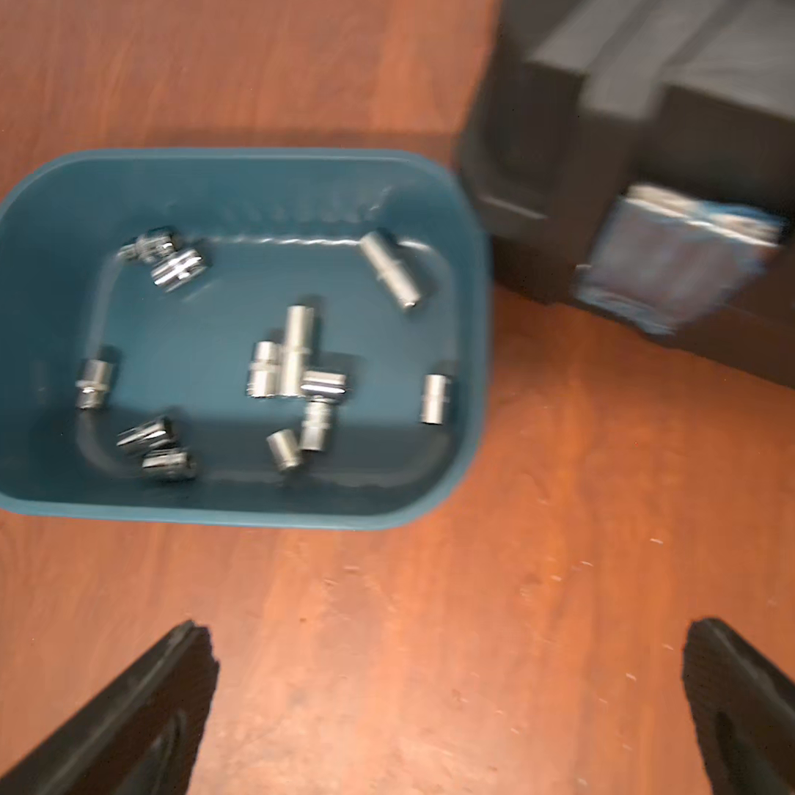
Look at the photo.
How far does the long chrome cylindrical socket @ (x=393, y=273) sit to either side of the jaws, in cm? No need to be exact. left by 4 cm
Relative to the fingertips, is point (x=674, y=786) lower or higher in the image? lower
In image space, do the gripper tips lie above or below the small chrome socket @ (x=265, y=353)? below
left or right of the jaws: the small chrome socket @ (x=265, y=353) left
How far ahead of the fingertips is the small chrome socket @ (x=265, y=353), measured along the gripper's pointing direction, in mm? 187 mm
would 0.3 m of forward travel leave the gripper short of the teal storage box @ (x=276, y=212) no
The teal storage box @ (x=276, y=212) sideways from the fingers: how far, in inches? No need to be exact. left by 4 in
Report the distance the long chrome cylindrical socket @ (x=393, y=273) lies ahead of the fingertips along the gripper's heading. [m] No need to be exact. 0.21 m
